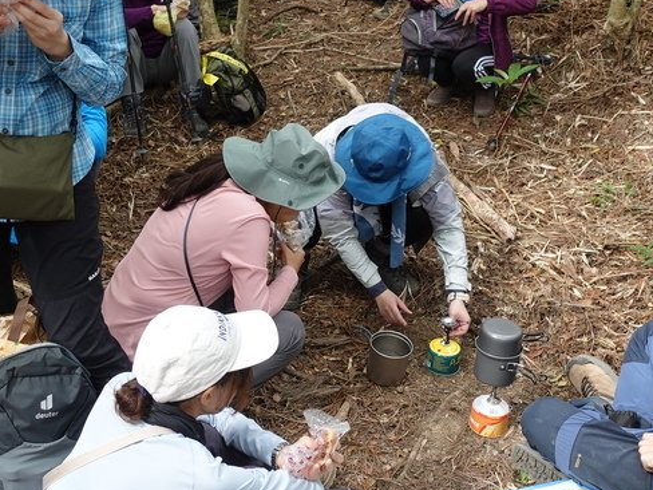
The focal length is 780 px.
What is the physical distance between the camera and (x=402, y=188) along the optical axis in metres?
3.49

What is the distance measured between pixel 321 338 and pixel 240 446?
1.06 metres

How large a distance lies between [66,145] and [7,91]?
0.80ft

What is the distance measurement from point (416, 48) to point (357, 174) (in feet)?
7.23

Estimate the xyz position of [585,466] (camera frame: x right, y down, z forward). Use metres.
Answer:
(0.92, 0.78, 2.85)

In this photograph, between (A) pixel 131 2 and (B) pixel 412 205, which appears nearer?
(B) pixel 412 205

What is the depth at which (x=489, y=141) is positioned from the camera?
17.0 feet

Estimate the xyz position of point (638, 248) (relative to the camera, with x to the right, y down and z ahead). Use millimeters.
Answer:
(1663, 13, 4220)

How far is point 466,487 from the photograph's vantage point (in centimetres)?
304

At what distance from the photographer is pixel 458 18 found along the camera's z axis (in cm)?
513

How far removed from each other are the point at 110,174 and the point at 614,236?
9.58ft

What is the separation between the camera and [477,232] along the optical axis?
14.5ft

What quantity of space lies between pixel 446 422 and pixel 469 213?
5.16ft

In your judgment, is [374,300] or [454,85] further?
[454,85]

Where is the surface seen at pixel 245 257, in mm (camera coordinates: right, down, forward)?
(-303, 45, 2896)

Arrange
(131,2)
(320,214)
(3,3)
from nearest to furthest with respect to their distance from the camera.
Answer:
1. (3,3)
2. (320,214)
3. (131,2)

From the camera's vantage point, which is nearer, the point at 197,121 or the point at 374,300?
the point at 374,300

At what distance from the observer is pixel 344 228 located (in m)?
3.60

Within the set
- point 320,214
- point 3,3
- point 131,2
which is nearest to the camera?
point 3,3

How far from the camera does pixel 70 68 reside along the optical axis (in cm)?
236

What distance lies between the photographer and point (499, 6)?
5095 mm

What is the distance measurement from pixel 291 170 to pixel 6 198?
107 centimetres

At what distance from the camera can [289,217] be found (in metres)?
3.14
